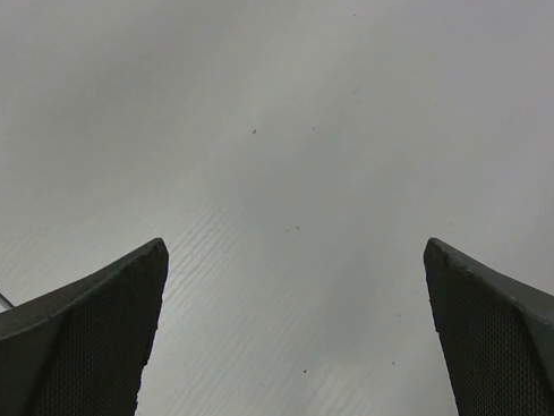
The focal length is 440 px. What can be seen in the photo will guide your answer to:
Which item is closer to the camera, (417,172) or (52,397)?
(52,397)

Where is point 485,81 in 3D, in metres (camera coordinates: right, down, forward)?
(0.171, -0.104, 0.349)

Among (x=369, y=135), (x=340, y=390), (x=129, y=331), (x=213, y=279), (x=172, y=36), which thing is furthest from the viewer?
(x=172, y=36)

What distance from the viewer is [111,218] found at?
1.082 ft

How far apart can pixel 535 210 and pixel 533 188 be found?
0.056 ft

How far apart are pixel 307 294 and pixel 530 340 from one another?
23.7cm

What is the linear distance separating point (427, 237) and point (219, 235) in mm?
152

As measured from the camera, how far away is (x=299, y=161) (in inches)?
13.25

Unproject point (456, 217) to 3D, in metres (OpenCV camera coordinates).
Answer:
(0.133, 0.007, 0.322)

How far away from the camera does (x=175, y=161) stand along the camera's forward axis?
0.34 metres

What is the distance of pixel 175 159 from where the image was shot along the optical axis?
0.34 metres

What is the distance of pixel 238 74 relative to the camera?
0.36 metres

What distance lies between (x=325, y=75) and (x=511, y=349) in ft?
0.99

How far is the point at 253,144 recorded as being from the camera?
34.1 centimetres

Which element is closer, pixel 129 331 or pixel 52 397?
pixel 52 397

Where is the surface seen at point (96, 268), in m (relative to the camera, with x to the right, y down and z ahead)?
(-0.127, 0.042, 0.321)

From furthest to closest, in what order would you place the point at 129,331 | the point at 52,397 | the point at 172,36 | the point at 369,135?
the point at 172,36
the point at 369,135
the point at 129,331
the point at 52,397

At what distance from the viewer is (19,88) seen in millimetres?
359

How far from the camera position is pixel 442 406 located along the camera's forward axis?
291 mm

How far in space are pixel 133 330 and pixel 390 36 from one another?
0.33 m

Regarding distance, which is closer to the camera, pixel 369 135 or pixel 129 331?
pixel 129 331

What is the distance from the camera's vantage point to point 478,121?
0.34 meters

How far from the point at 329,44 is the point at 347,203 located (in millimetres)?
137
